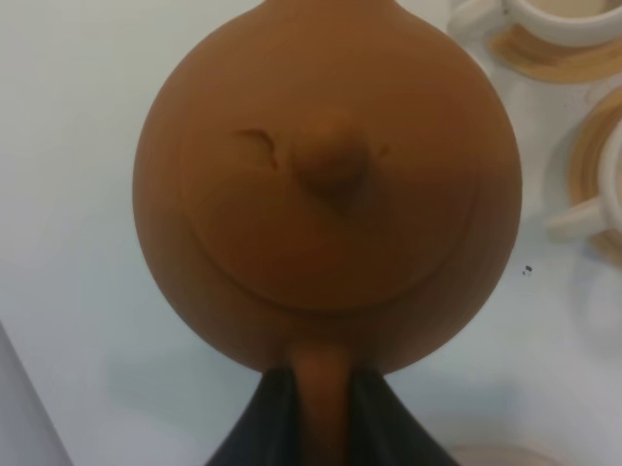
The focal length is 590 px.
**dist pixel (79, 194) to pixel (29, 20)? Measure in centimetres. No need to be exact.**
9 centimetres

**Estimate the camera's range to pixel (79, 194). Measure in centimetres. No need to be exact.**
29 centimetres

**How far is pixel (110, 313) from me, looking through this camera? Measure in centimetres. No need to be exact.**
29 centimetres

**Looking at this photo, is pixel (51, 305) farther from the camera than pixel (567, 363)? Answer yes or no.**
yes

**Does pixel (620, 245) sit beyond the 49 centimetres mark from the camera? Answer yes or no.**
no

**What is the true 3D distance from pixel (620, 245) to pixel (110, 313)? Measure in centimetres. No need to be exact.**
23 centimetres

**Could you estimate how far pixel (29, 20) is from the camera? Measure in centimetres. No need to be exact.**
29 centimetres

